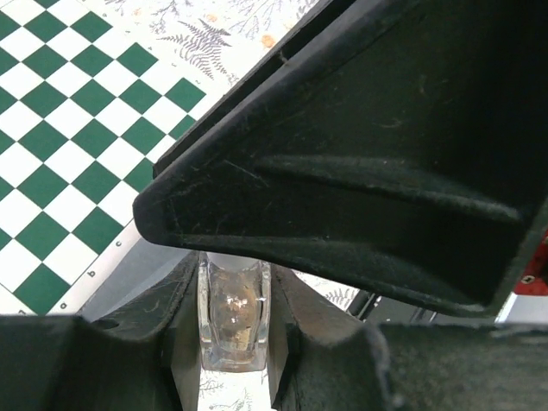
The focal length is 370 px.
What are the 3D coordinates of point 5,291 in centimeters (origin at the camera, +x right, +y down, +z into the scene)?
(-24.6, 7.9, 31.5)

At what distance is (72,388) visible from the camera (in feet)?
0.118

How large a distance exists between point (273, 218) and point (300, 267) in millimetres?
13

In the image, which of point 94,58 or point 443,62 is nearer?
point 443,62

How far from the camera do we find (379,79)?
68 millimetres

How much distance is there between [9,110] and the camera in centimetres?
37.4

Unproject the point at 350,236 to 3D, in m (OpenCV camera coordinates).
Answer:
(0.017, 0.007, 0.087)

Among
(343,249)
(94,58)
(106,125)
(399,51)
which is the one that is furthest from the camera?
(94,58)

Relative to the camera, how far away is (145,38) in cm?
45.2

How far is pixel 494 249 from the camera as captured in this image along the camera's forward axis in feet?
0.246

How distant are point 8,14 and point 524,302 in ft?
2.279

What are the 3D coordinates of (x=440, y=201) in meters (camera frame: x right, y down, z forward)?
(0.031, -0.001, 0.073)

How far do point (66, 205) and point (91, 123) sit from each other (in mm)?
99

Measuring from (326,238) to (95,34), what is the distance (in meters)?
0.471

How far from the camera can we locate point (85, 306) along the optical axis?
0.326 m

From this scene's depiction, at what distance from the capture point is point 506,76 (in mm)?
67

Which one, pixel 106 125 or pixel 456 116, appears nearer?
pixel 456 116

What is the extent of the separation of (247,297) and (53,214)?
32.2 cm

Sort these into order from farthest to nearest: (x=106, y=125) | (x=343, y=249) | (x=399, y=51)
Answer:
(x=106, y=125) > (x=343, y=249) > (x=399, y=51)

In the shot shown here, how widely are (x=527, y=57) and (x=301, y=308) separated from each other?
6.4cm

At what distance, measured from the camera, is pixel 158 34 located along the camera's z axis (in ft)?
1.505

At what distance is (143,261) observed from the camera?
329 millimetres
